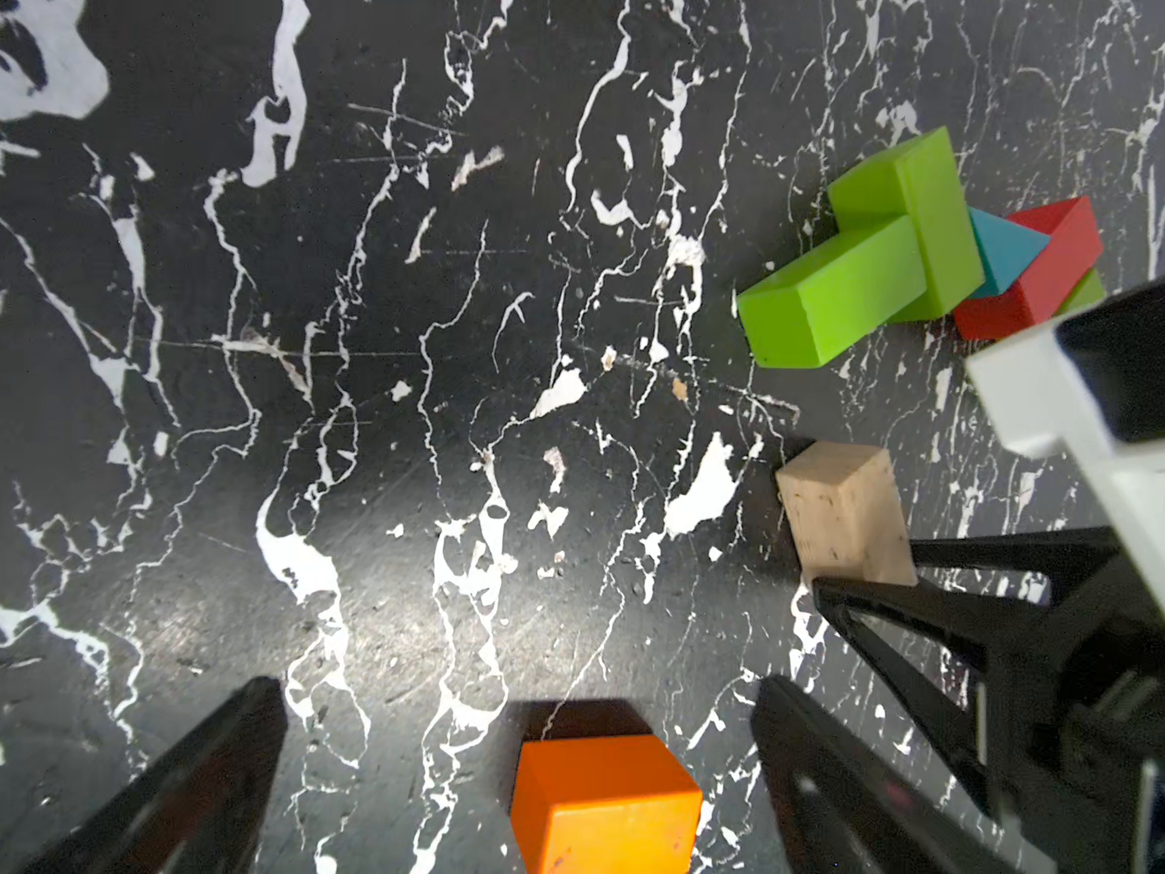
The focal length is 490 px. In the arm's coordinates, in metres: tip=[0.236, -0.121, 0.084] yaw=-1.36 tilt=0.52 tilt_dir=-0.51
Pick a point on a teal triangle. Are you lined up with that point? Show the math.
Teal triangle: at (1010, 244)
Where the gripper would land: (444, 572)
Offset right in the image ≈ 0.225 m
Offset up in the image ≈ 0.109 m
Image right, in the arm's axes = (cos(yaw), sin(yaw)) = (cos(-1.36), sin(-1.36)) = (0.209, -0.978)
Image up, in the arm's axes = (-sin(yaw), cos(yaw)) = (0.978, 0.209)
Move = offset right * image right + offset up * image up = 0.225 * (0.209, -0.978) + 0.109 * (0.978, 0.209) = (0.154, -0.197) m
Target = tip + move = (0.236, -0.121) + (0.154, -0.197) = (0.390, -0.318) m
Length of the move = sqrt(0.154^2 + (-0.197)^2) = 0.250 m
Lined up (within 0.02 m)? 0.250 >= 0.02, so no
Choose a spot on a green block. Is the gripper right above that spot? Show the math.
Green block: at (820, 301)
Where the gripper would land: (444, 572)
Offset right in the image ≈ 0.125 m
Offset up in the image ≈ 0.084 m
Image right, in the arm's axes = (cos(yaw), sin(yaw)) = (cos(-1.36), sin(-1.36)) = (0.209, -0.978)
Image up, in the arm's axes = (-sin(yaw), cos(yaw)) = (0.978, 0.209)
Move = offset right * image right + offset up * image up = 0.125 * (0.209, -0.978) + 0.084 * (0.978, 0.209) = (0.108, -0.105) m
Target = tip + move = (0.236, -0.121) + (0.108, -0.105) = (0.344, -0.226) m
Length of the move = sqrt(0.108^2 + (-0.105)^2) = 0.151 m
Lined up (within 0.02 m)? 0.151 >= 0.02, so no
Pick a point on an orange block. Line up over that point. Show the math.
Orange block: at (606, 799)
Where the gripper would land: (444, 572)
Offset right in the image ≈ 0.046 m
Offset up in the image ≈ -0.067 m
Image right, in the arm's axes = (cos(yaw), sin(yaw)) = (cos(-1.36), sin(-1.36)) = (0.209, -0.978)
Image up, in the arm's axes = (-sin(yaw), cos(yaw)) = (0.978, 0.209)
Move = offset right * image right + offset up * image up = 0.046 * (0.209, -0.978) + (-0.067) * (0.978, 0.209) = (-0.056, -0.059) m
Target = tip + move = (0.236, -0.121) + (-0.056, -0.059) = (0.180, -0.180) m
Length of the move = sqrt((-0.056)^2 + (-0.059)^2) = 0.081 m
Lined up already (within 0.02 m)? 0.081 >= 0.02, so no
